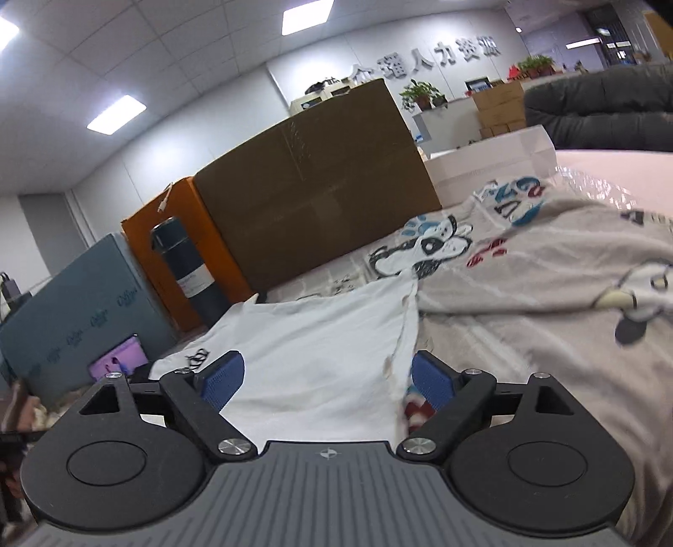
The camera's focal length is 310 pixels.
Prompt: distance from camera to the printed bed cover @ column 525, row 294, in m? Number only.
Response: 0.202

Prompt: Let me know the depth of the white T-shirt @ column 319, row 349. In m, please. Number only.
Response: 0.299

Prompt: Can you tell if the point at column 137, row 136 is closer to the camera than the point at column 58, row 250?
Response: no

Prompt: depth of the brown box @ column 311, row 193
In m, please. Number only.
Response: 0.577

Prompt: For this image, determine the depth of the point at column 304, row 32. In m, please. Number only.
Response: 2.965

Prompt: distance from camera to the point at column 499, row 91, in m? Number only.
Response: 2.182

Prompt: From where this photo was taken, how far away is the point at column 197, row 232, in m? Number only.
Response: 0.589

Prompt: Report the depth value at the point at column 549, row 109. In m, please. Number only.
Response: 1.197

